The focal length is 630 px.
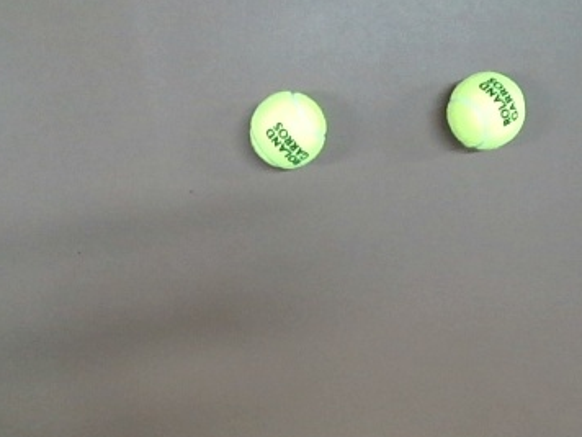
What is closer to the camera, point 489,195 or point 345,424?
point 489,195

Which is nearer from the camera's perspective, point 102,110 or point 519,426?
point 102,110

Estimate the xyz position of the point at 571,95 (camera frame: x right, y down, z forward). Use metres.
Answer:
(0.267, -0.116, 0.605)

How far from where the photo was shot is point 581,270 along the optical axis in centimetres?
63.9

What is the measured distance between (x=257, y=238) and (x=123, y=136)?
6.34 inches

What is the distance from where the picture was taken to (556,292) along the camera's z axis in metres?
0.643

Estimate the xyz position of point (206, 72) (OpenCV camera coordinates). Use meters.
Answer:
(-0.079, -0.135, 0.600)

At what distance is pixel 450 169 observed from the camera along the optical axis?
2.030 feet

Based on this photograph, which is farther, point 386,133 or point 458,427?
point 458,427

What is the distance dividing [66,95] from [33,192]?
3.92 inches

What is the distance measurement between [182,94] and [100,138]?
0.090 metres

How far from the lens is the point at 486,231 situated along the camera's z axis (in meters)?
0.630

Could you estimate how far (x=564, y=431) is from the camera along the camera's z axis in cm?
67.4

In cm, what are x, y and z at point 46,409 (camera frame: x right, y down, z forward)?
(-26.1, 20.5, 66.6)

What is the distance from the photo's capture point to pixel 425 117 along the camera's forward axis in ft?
1.997

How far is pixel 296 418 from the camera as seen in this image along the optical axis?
66.9 centimetres

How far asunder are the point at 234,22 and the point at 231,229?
195 millimetres

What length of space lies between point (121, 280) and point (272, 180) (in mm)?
183

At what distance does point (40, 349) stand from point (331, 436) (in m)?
0.321

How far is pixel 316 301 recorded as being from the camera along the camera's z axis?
0.644 m

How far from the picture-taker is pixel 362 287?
0.642m
